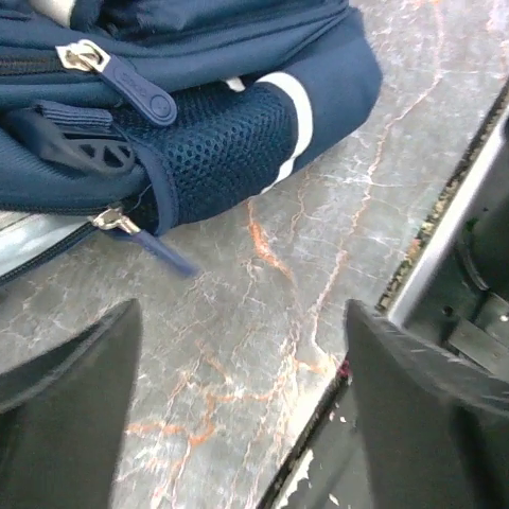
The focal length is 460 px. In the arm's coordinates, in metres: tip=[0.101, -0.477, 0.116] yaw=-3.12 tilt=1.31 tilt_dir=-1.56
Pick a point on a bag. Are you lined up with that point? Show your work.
Bag: pixel (6, 132)
Where the gripper would land, going straight down: (239, 371)
Offset right in the image ≈ -0.086 m
Offset up in the image ≈ 0.064 m
Image right, in the arm's axes = (cos(yaw), sin(yaw)) = (cos(-3.12), sin(-3.12)) = (-1.000, -0.022)
Image up, in the arm's axes = (-sin(yaw), cos(yaw)) = (0.022, -1.000)
Move = offset right × image right + offset up × image up = -0.086 × (-1.000, -0.022) + 0.064 × (0.022, -1.000) = (0.087, -0.062) m
Target = tip + move = (0.101, -0.477) + (0.087, -0.062) = (0.188, -0.539) m
Distance to move = √(0.087² + (-0.062)²) = 0.107 m
Lined up (within 0.02 m)? 0.107 ≥ 0.02, so no
